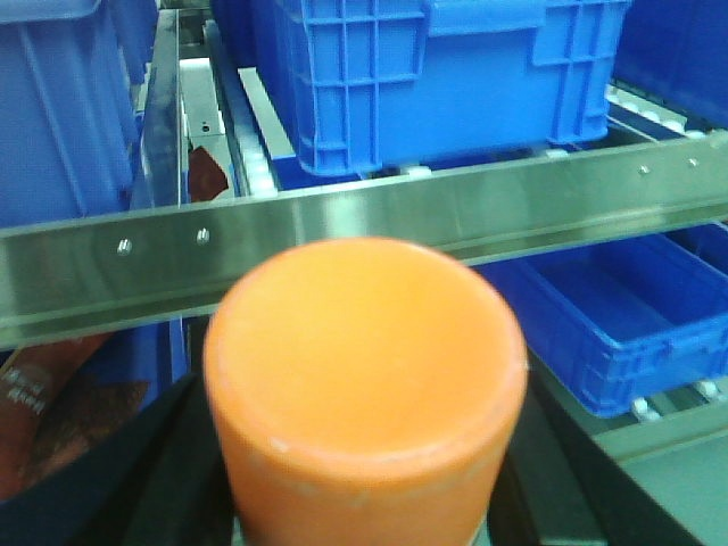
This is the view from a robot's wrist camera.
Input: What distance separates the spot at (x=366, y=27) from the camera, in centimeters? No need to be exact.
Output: ~46 cm
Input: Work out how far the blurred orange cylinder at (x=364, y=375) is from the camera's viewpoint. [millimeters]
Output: ~76 mm
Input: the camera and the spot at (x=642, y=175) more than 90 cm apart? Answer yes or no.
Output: no
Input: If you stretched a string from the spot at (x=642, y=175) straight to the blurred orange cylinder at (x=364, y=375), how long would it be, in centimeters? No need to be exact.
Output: ~56 cm
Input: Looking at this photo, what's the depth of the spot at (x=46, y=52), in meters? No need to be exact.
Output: ~0.35 m
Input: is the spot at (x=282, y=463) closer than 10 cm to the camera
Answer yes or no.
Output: yes
